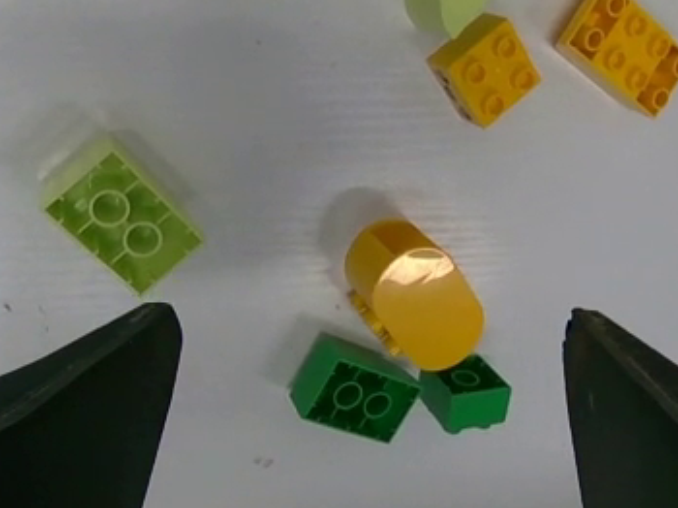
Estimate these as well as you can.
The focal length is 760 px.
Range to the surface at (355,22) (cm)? 28.5 centimetres
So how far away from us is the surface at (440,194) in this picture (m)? 0.327 metres
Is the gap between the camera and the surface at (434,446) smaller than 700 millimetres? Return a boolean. True
